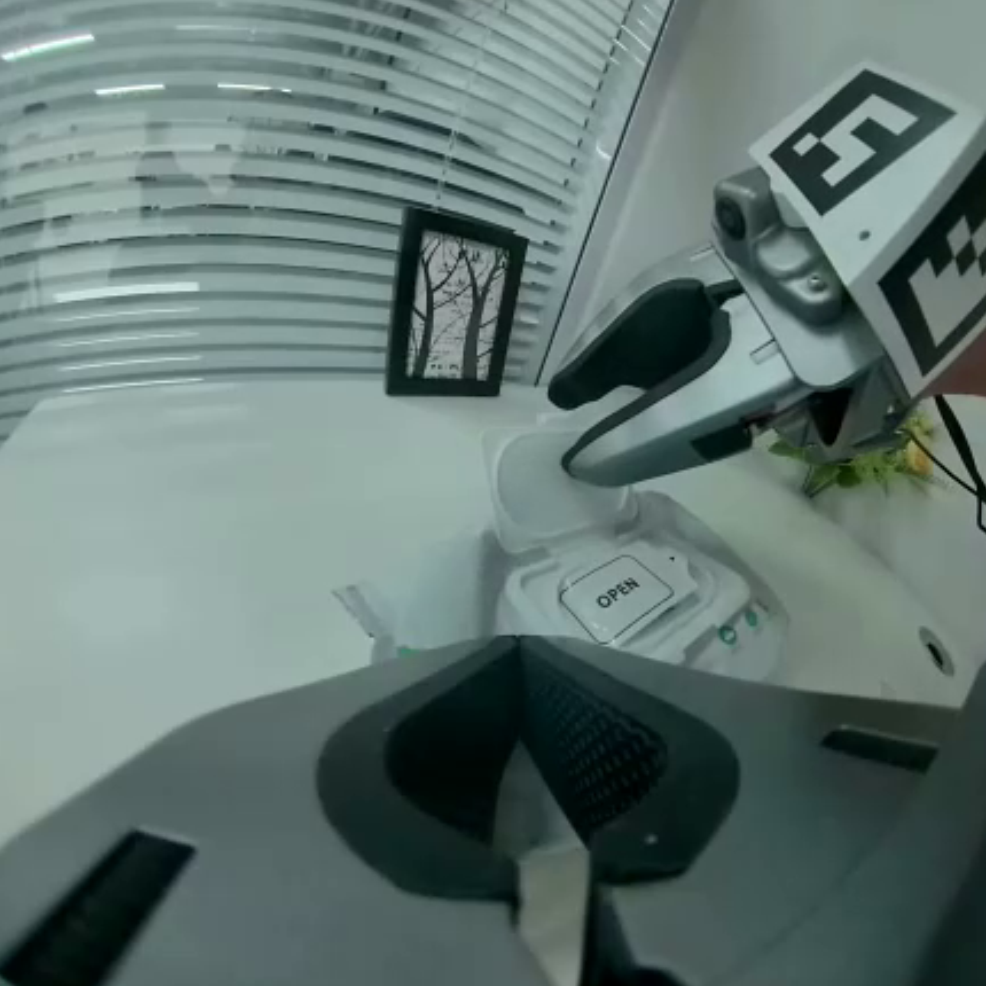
(1) Quick check: width of the label at x=613, y=597, in millimeters?
Solution: 28 millimetres
(2) What's the camera depth reading for the label at x=613, y=597?
(1) 67 millimetres
(2) 138 millimetres
(3) 283 millimetres
(4) 33 millimetres
Solution: 2
